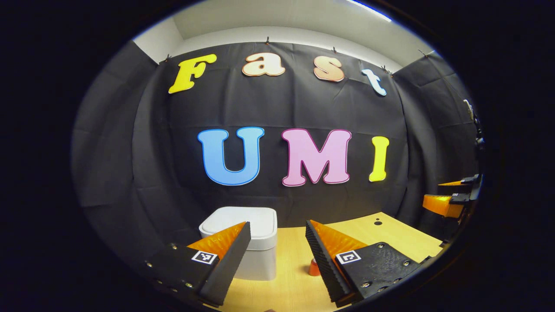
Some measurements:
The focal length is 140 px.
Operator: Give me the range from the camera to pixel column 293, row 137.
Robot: Maybe 65.4 cm.
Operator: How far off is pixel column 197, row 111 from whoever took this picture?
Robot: I'd say 61.7 cm.
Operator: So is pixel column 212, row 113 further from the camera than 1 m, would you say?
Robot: no
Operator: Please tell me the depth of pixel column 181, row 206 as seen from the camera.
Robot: That's 65.2 cm.
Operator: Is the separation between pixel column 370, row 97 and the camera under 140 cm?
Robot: yes
